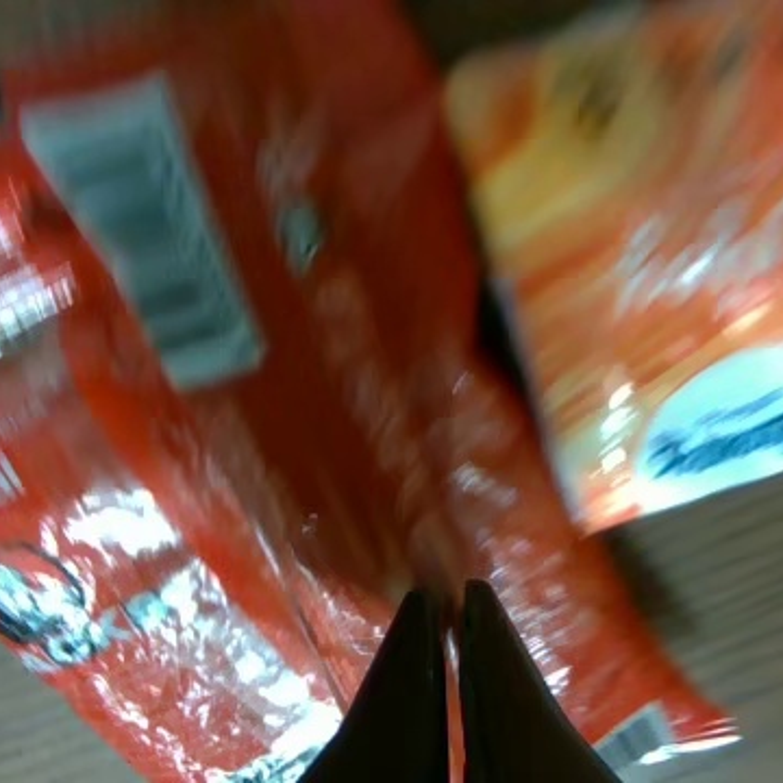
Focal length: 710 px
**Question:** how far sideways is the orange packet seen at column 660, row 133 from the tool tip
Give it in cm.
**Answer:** 2.9 centimeters right.

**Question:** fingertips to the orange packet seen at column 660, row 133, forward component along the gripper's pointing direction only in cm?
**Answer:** Approximately 2.3 centimeters.

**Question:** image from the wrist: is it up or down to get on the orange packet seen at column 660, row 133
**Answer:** Up.

